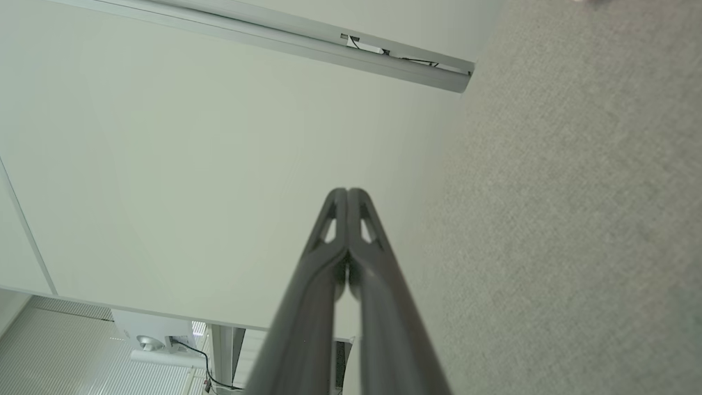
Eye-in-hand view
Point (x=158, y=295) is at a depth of 1115 millimeters.
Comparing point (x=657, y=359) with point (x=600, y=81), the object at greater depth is point (x=600, y=81).
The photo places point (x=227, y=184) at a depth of 822 millimeters.
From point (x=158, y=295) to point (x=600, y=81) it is 1264 millimeters.
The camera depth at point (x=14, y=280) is 1069 millimeters.
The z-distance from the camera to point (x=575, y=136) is 189 millimeters.
